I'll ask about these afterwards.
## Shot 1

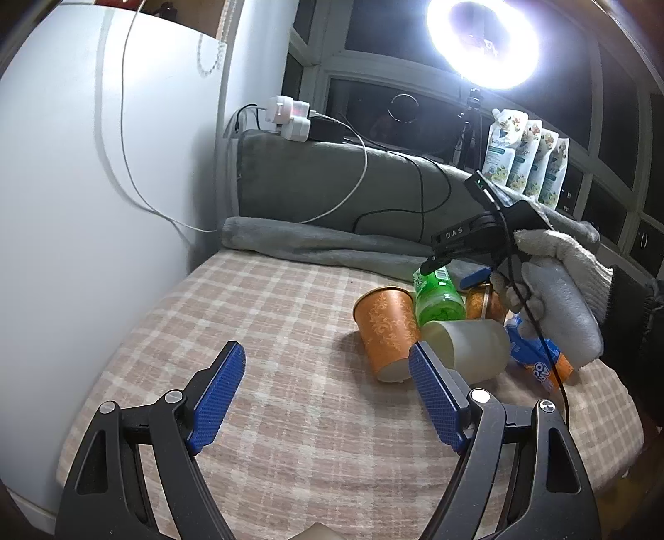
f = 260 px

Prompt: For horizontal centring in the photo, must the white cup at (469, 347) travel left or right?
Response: Left.

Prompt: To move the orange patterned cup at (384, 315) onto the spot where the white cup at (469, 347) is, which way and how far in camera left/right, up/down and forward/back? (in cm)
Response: Right by 7.5 centimeters, down by 2.7 centimeters, back by 4.3 centimeters.

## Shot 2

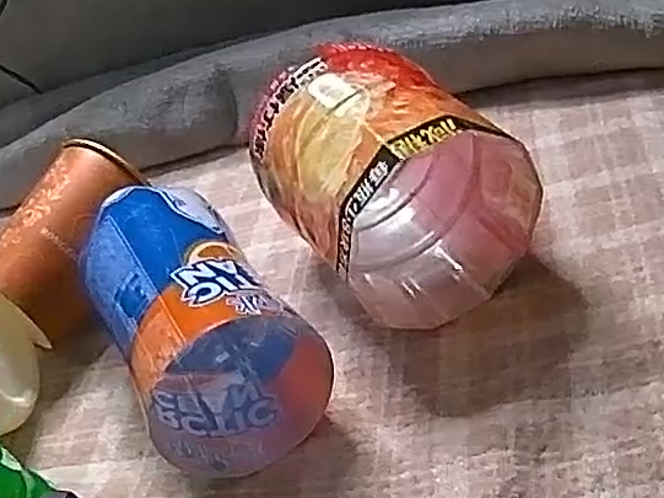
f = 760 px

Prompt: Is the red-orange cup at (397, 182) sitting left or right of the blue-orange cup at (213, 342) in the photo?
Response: Right.

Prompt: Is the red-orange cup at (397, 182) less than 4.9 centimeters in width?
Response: No.

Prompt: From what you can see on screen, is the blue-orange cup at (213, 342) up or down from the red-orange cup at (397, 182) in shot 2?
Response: Down.

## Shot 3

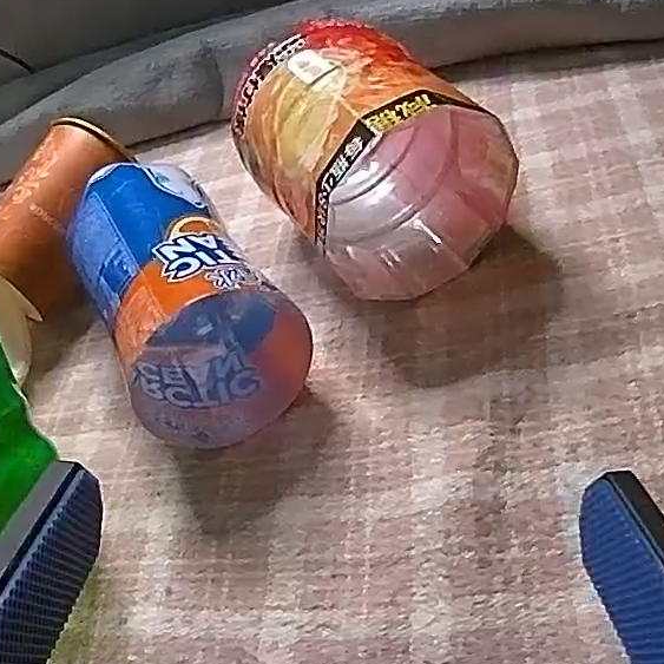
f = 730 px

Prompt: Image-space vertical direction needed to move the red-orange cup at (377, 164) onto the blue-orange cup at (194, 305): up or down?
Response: Down.

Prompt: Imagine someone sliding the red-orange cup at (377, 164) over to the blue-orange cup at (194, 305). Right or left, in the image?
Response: Left.

